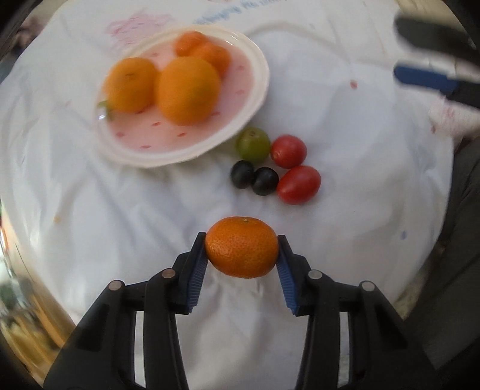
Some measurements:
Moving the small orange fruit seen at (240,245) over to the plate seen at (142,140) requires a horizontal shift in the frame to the left.
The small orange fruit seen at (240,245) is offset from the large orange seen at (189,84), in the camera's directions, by 2 inches to the right, 5 inches down and 1 inch back.
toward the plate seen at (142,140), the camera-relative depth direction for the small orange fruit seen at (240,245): farther
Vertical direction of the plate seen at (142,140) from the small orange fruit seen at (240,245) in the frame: up
